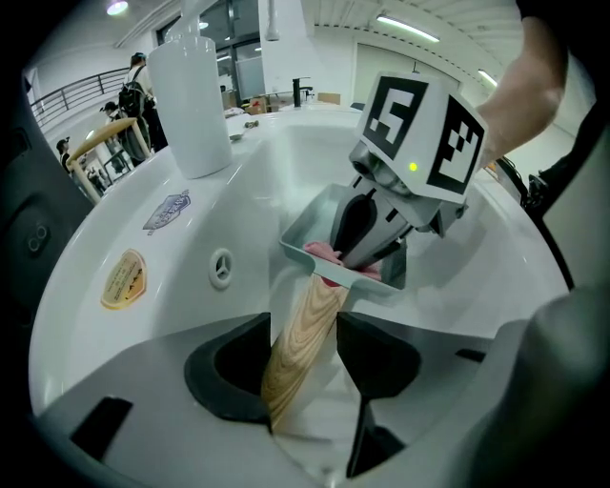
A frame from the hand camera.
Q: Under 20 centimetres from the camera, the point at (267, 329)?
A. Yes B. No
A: A. Yes
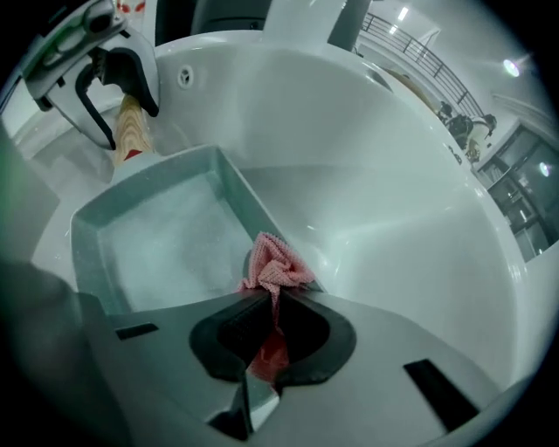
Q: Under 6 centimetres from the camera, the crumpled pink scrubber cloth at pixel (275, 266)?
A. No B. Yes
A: A. No
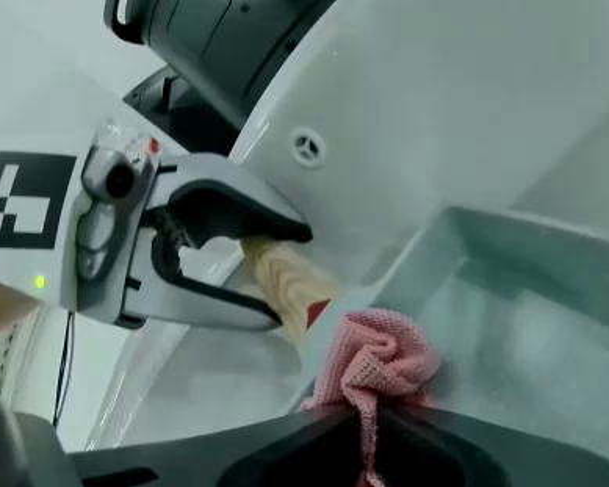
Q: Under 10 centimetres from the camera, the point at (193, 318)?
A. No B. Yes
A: A. No
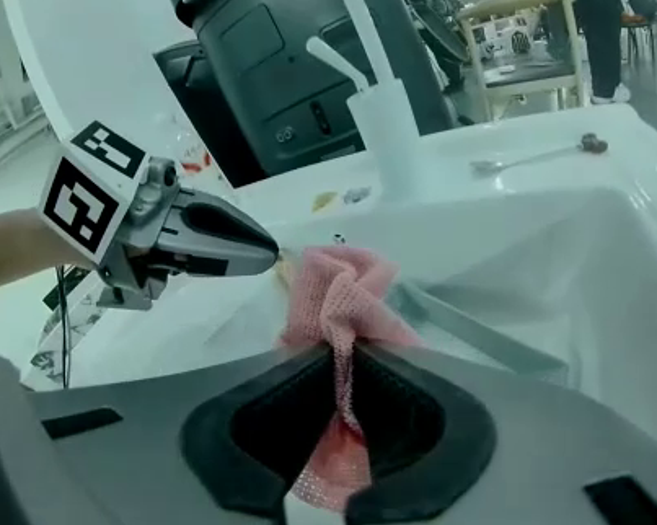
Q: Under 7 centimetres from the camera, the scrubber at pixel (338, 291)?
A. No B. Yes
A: A. No
